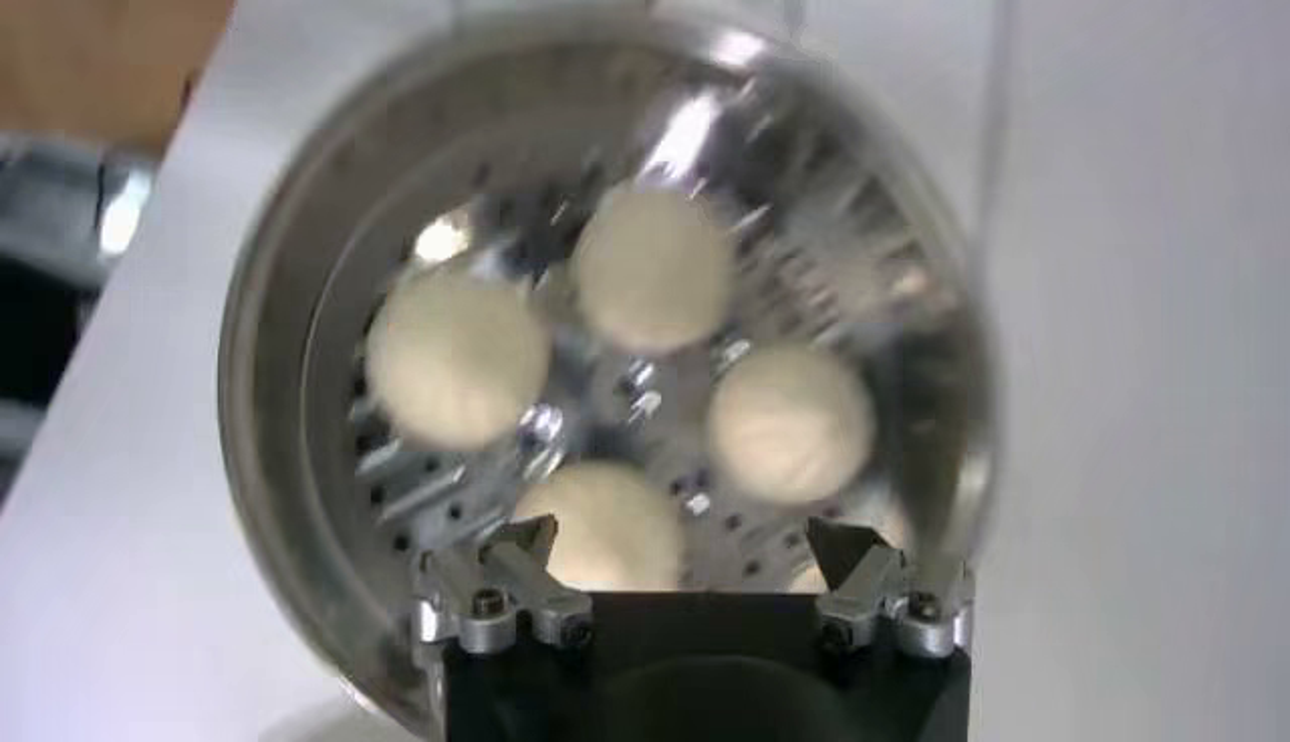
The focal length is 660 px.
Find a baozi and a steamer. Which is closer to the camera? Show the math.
Baozi: at (656, 267), depth ≈ 29.4 cm
Steamer: at (283, 361), depth ≈ 24.9 cm
Compare the depths: 24.9 < 29.4
Closer: steamer
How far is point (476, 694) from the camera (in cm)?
12.9
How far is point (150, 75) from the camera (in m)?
1.087
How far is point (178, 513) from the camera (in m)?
0.390
